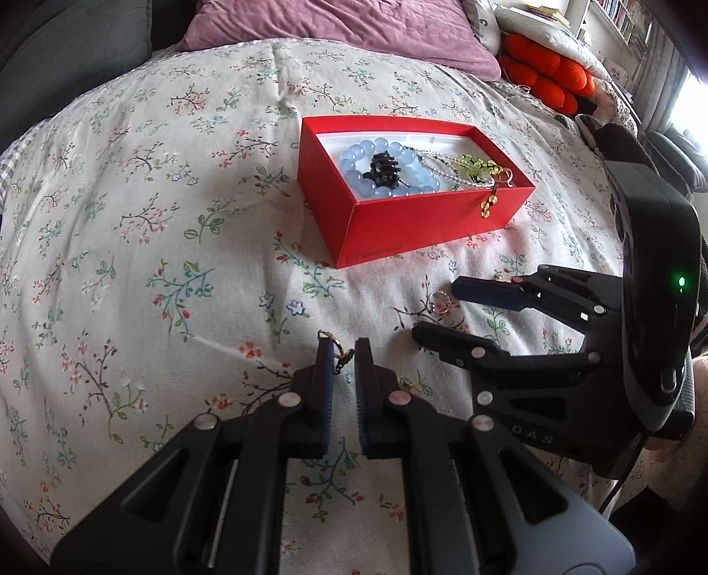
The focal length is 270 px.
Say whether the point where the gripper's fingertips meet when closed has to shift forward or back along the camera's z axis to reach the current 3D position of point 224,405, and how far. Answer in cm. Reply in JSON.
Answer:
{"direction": "back", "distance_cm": 2.0}

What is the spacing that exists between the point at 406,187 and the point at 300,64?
266 mm

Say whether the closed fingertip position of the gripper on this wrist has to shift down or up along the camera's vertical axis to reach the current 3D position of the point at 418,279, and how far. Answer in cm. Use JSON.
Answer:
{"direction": "up", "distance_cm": 3.4}

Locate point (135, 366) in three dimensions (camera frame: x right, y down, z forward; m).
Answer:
(-0.112, 0.048, 0.110)

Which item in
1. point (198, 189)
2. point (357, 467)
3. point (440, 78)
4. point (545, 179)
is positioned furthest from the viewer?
point (440, 78)

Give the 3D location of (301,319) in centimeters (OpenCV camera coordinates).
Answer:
(-2.1, 2.1, 13.8)

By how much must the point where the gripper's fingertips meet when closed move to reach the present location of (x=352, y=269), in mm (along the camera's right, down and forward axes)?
(7, -41, 41)

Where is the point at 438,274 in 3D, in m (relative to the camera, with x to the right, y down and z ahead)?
(0.066, -0.003, 0.178)

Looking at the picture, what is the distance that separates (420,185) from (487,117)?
0.327 meters

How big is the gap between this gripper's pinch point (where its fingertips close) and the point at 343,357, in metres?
0.008

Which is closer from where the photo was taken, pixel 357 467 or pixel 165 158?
pixel 357 467

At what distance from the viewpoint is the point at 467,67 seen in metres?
0.501

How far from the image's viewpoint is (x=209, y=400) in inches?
4.36

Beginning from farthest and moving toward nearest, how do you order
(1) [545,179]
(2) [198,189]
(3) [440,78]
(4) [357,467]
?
(3) [440,78], (1) [545,179], (2) [198,189], (4) [357,467]

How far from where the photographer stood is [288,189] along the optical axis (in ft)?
0.640

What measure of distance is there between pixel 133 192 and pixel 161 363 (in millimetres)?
152

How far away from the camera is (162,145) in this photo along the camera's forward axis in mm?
199

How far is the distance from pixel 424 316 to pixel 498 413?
8.3 cm

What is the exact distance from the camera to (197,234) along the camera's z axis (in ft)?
0.513

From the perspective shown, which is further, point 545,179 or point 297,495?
point 545,179

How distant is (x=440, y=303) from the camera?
16.7cm

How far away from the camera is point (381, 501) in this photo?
0.097 metres

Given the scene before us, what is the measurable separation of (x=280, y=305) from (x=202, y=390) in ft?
0.201

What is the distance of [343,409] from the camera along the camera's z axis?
12.2cm

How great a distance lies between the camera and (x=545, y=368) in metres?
0.089

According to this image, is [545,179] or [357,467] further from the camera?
[545,179]

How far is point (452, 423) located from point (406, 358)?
3.02 inches
